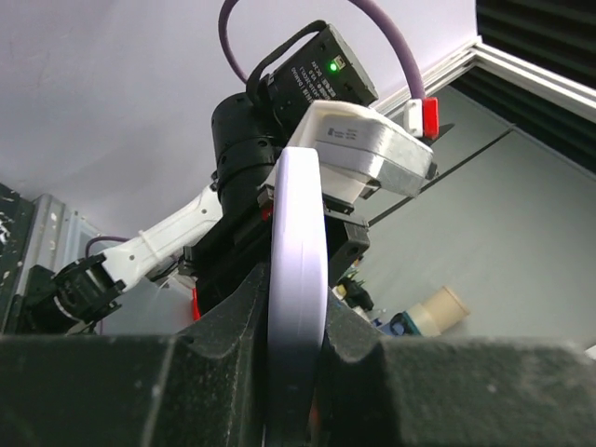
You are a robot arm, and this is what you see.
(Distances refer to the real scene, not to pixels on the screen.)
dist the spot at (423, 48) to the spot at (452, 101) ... 300 cm.
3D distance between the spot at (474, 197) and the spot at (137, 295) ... 271 cm.
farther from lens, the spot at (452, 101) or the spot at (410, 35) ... The spot at (452, 101).
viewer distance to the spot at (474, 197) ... 281 cm.
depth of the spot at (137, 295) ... 79 cm.
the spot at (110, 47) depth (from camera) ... 57 cm.
